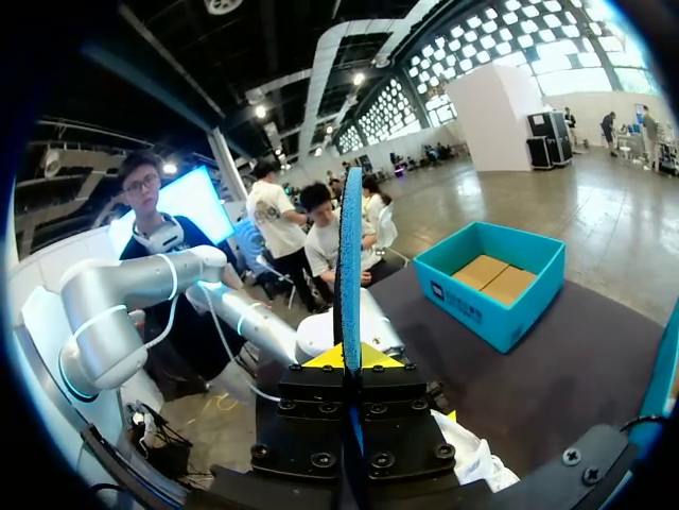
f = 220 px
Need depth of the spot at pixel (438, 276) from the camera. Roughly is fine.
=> Roughly 0.6 m
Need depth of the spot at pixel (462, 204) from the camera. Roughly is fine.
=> Roughly 3.7 m
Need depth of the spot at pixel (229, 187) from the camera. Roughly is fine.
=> Roughly 5.7 m
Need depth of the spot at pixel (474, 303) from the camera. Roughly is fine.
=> Roughly 0.4 m
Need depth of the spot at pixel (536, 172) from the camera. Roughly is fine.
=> Roughly 3.6 m
